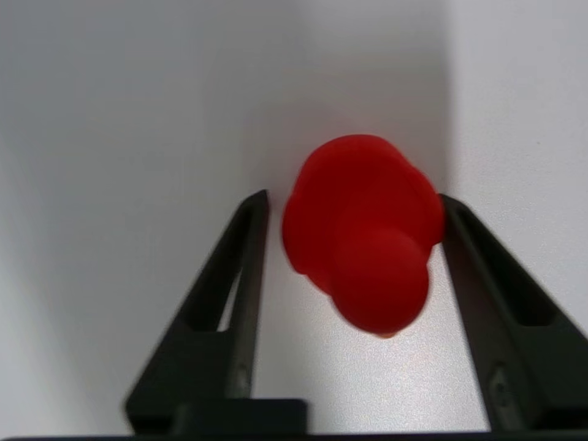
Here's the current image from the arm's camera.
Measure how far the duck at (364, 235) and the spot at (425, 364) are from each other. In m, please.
0.079 meters.
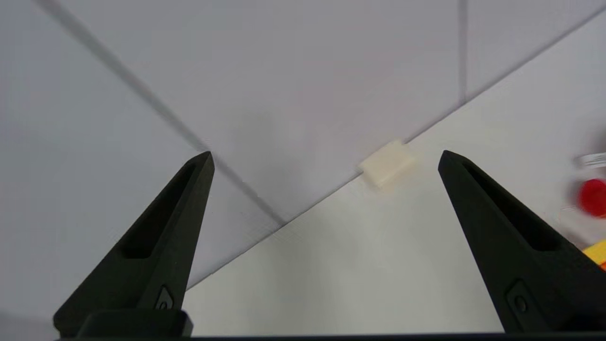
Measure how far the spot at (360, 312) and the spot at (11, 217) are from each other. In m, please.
0.458 meters.
